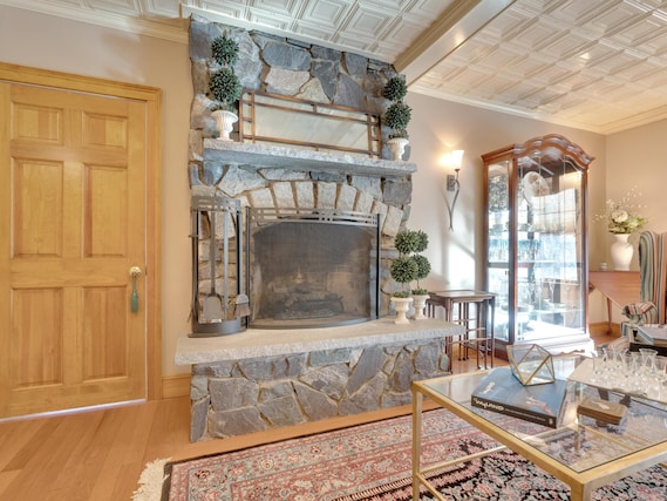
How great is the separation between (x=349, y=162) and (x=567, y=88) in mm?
2491

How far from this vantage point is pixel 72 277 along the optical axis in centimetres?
201

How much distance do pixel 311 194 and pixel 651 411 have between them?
2024mm

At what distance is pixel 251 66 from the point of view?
2.25 m

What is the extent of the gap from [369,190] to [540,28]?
1.63 m

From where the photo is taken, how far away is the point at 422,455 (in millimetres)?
1579

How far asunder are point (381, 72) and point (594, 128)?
10.4ft

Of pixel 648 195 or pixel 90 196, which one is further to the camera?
pixel 648 195

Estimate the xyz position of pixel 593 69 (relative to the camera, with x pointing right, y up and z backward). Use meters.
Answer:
(2.26, 1.57, -2.81)

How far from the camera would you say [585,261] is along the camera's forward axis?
133 inches

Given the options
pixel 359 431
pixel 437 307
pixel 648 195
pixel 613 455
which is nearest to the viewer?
pixel 613 455

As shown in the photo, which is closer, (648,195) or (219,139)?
(219,139)

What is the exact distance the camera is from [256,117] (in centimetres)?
228

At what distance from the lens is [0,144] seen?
1884 millimetres

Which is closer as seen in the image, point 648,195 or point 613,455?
point 613,455

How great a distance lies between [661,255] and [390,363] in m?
2.43

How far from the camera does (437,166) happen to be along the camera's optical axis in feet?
10.3

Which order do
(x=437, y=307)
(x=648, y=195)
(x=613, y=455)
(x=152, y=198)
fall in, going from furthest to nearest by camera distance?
(x=648, y=195) → (x=437, y=307) → (x=152, y=198) → (x=613, y=455)

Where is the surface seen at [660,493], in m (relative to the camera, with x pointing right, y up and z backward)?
(1.34, -1.00, -1.33)

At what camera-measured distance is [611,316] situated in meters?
3.97

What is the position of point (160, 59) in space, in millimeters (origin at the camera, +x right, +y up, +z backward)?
(-1203, 1322, -2194)

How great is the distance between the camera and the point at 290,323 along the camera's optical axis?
2.21m

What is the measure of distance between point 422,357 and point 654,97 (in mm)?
3660
